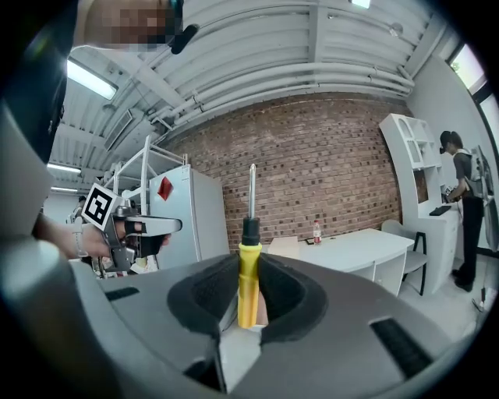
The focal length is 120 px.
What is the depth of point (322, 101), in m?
1.177
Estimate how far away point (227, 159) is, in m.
1.468
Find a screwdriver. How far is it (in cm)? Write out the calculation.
Pixel: (250, 248)
Opposite edges: (239, 246), (261, 246)
Size in the image = 261 - 239 = 22 px
Actual size ≈ 2.1 cm
Distance = focal length * actual size / size in the image = 120 * 2.1 / 22 = 11.5 cm
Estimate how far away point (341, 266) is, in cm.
55.0
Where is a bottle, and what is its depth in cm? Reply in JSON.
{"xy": [317, 236], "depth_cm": 91.9}
